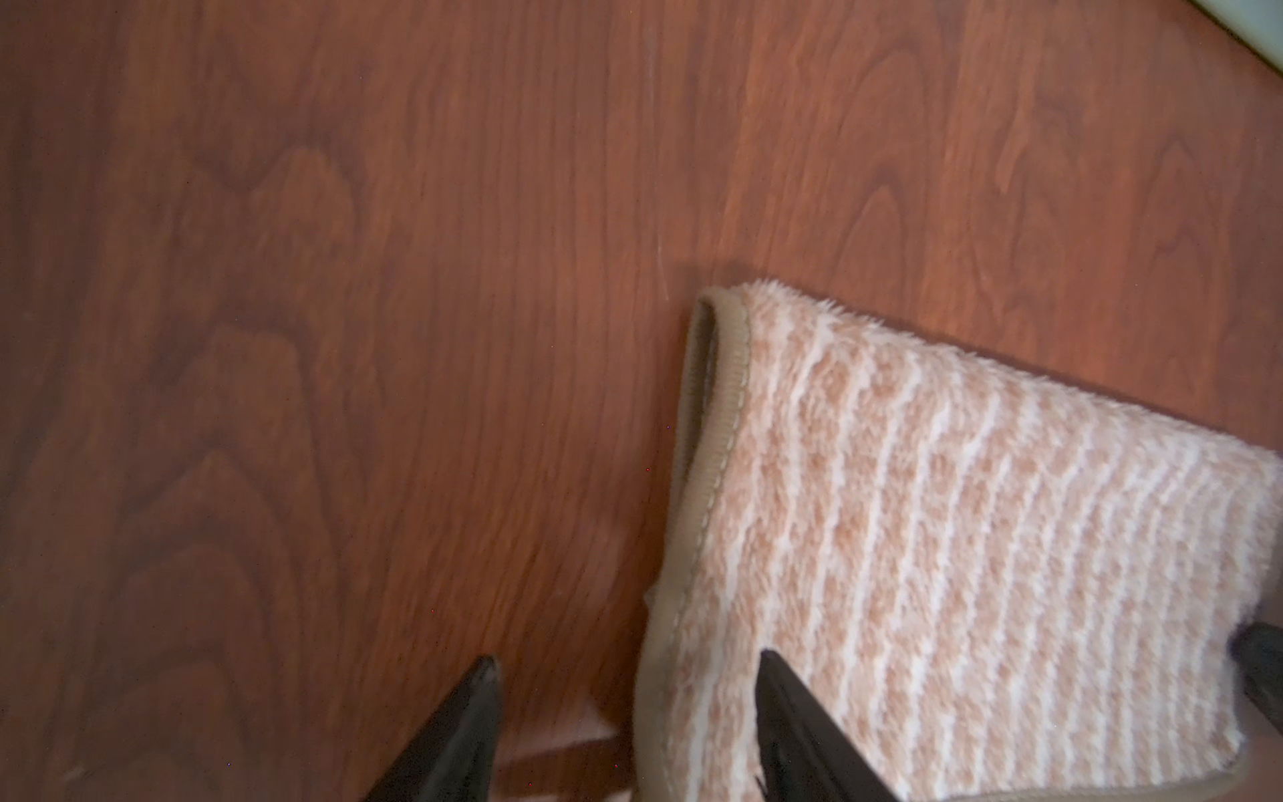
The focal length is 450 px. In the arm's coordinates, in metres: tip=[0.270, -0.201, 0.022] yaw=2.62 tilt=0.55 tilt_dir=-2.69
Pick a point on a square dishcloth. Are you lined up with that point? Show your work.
Square dishcloth: at (973, 519)
Going straight down, the gripper lands at: (619, 639)
Gap right in the image: about 0.094 m
Gap up in the image: about 0.022 m
Image right, in the arm's axes = (cos(yaw), sin(yaw)) = (cos(2.62), sin(2.62)) = (-0.867, 0.498)
Image up, in the arm's axes = (-sin(yaw), cos(yaw)) = (-0.498, -0.867)
Move = gap right * image right + gap up * image up = 0.094 * (-0.867, 0.498) + 0.022 * (-0.498, -0.867) = (-0.092, 0.028) m
New position = tip + move = (0.270, -0.201) + (-0.092, 0.028) = (0.178, -0.173) m
Length of the move = sqrt((-0.092)^2 + 0.028^2) = 0.096 m
Lined up (within 0.02 m)? 0.096 >= 0.02, so no
